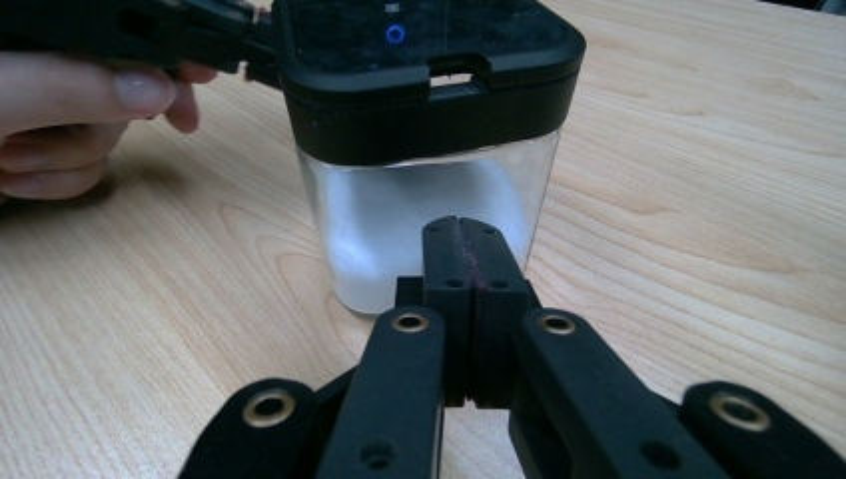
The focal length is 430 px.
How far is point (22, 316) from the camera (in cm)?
15.2
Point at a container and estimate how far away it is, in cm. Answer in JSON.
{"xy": [429, 84], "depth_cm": 9.1}
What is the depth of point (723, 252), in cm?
17.0
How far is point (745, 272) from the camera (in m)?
0.163
